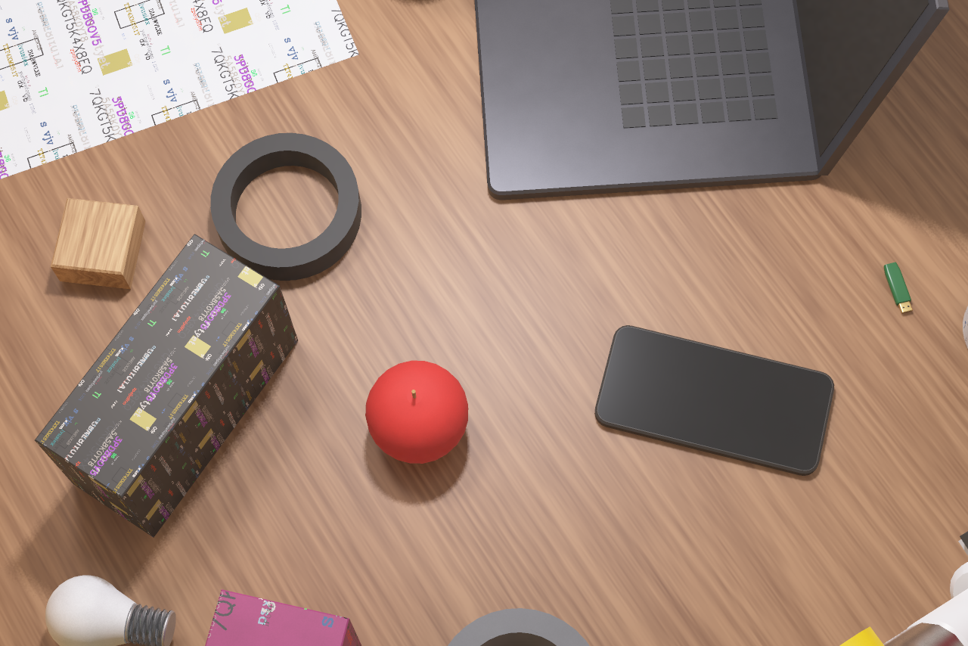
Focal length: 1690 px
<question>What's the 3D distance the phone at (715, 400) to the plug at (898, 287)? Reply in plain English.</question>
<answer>They're about 15.5 cm apart.</answer>
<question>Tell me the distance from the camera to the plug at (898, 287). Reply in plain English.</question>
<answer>117.2 cm from the camera.</answer>
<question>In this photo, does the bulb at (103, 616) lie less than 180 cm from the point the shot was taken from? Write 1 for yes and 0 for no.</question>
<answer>1</answer>
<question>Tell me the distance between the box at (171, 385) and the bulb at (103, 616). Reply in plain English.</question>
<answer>About 15.2 cm apart.</answer>
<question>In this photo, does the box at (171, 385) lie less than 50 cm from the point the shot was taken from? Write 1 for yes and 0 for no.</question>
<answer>0</answer>
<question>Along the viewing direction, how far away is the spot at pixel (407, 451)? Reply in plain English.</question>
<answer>109.4 cm, roughly.</answer>
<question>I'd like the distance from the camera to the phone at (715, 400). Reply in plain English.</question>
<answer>114.1 cm or so.</answer>
